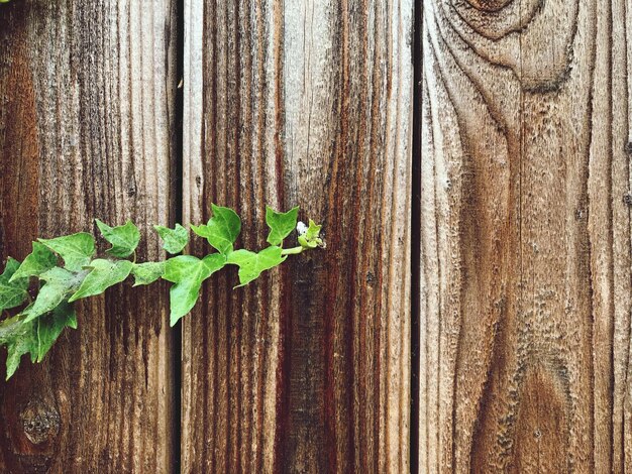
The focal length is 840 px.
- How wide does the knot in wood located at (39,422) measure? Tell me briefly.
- Around 2.3 centimetres across.
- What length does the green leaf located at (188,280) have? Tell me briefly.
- It comes to about 4.7 centimetres.
